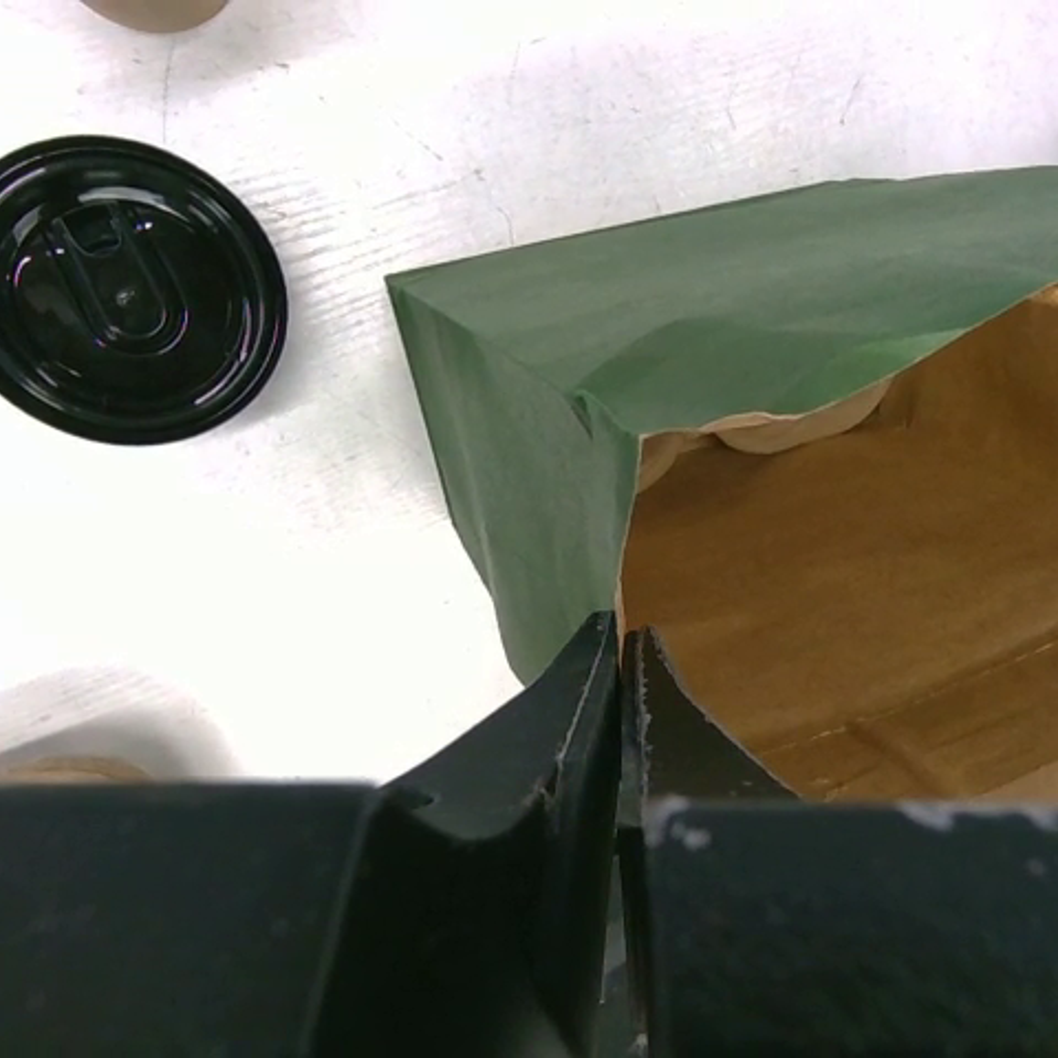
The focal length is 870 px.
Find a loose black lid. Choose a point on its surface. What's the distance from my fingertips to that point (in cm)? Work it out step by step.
Where the fingertips would meet: pixel (622, 639), depth: about 14.9 cm
Loose black lid: pixel (117, 289), depth: about 26.8 cm
Forward = object depth - fingertip depth = 26.8 - 14.9 = 11.9 cm
Right of the fingertips: about -16.2 cm
Down from the fingertips: about -9.5 cm
Total distance = sqrt(forward^2 + right^2 + down^2) = sqrt(11.9^2 + (-16.2)^2 + (-9.5)^2) = 22.2 cm
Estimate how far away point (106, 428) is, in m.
0.27
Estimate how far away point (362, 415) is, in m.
0.36
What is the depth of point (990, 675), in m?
0.23
